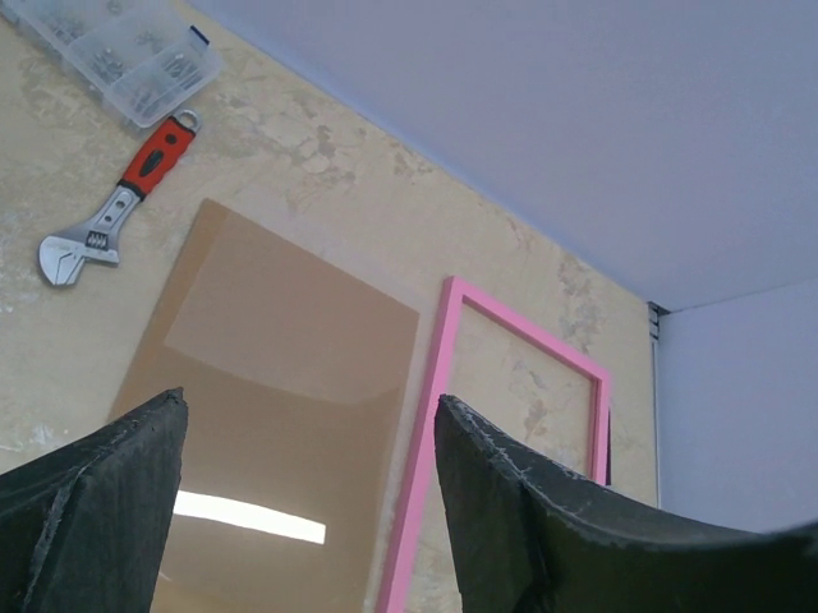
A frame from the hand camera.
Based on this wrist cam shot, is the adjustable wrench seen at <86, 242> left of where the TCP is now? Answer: yep
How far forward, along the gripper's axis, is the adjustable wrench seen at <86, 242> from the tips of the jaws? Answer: 30.7 cm
